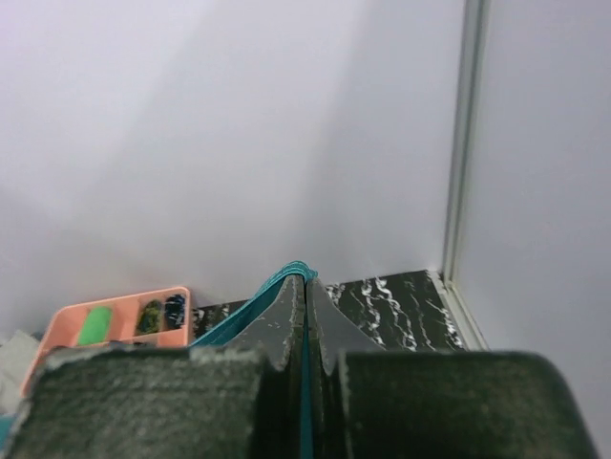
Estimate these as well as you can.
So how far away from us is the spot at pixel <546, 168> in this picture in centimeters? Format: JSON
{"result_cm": 48.6}
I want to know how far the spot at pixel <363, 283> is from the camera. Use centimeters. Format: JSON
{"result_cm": 92.1}
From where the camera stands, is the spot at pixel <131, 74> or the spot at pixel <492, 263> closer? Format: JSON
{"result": "spot at pixel <131, 74>"}
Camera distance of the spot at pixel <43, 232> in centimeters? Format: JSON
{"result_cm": 76.8}
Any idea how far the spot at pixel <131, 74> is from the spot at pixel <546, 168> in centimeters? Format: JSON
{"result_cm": 62.8}
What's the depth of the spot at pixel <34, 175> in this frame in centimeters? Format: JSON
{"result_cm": 68.6}
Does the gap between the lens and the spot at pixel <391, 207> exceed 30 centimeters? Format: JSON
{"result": true}
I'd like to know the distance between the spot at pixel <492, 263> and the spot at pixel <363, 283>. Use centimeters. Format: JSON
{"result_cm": 32.0}
